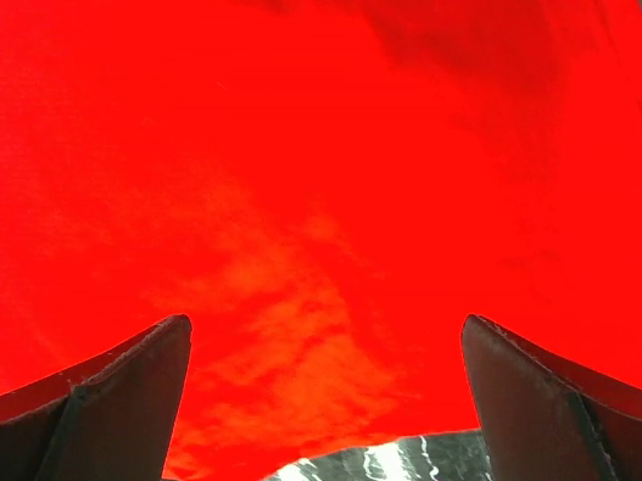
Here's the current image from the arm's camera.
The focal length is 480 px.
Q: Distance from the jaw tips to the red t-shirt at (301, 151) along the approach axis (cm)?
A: 13.4 cm
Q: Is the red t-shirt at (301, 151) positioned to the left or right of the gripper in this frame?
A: left
